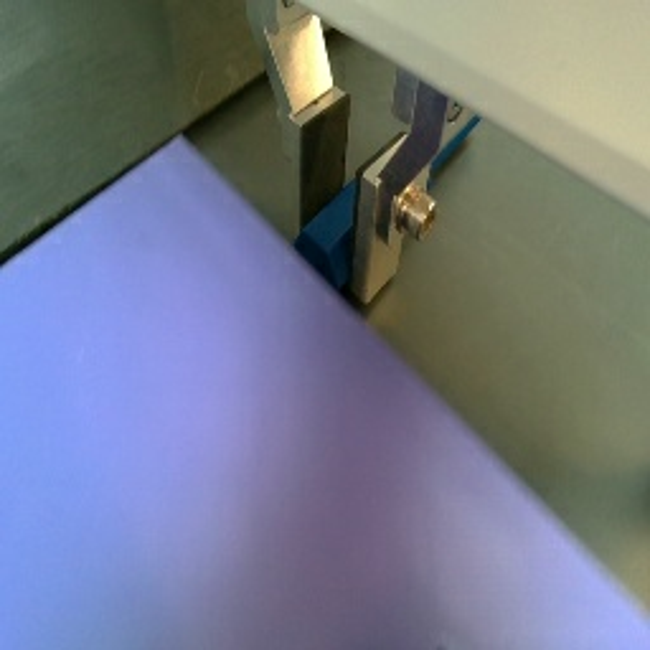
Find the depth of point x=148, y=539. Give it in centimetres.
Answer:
about 6.1cm
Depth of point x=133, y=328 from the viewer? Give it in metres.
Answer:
about 0.078m
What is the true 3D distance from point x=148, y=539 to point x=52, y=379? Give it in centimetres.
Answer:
about 3.2cm
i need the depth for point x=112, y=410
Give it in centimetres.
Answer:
about 7.1cm
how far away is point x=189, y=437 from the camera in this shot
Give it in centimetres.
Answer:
about 6.8cm
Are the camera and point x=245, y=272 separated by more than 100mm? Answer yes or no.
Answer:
no
